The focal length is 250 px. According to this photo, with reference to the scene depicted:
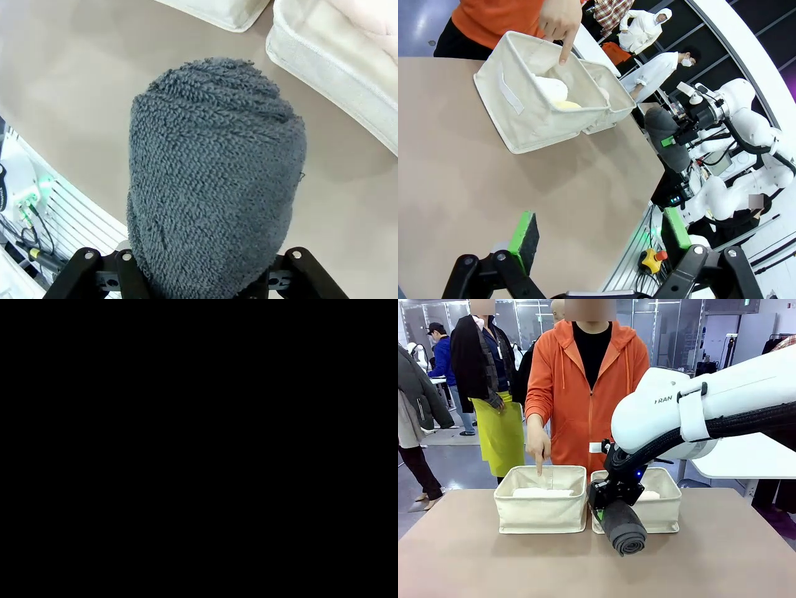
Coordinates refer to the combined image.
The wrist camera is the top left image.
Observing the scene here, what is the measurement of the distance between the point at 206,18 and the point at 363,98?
0.211 m

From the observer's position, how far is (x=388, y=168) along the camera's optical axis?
0.274 metres

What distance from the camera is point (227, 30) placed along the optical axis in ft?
0.960

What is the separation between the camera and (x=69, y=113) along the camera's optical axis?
0.367 m

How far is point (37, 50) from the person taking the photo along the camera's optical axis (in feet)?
1.189

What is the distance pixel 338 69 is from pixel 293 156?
147 mm

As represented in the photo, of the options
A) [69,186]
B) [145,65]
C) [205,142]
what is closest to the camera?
[205,142]

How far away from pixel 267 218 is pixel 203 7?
0.872 ft

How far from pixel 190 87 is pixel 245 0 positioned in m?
0.216

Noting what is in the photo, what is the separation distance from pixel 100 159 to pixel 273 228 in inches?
13.32

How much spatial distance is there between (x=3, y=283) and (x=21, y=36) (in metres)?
0.848

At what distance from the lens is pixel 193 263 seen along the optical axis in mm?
78

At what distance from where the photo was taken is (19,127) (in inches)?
15.86

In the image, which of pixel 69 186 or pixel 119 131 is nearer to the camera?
pixel 119 131

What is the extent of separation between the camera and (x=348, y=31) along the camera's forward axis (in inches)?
9.95

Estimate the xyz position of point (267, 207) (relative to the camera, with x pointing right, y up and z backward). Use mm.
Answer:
(23, -19, -80)

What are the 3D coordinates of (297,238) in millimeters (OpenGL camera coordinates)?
(140, -127, -322)

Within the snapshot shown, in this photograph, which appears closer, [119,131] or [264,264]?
[264,264]

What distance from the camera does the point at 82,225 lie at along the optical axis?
593 mm

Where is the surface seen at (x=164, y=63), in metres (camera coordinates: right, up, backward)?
(-0.046, 0.115, -0.319)

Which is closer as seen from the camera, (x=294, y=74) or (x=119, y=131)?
(x=294, y=74)

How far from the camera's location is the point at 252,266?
0.269ft

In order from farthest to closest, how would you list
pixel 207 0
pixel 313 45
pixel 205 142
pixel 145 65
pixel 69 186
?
pixel 69 186 > pixel 145 65 > pixel 207 0 > pixel 313 45 > pixel 205 142
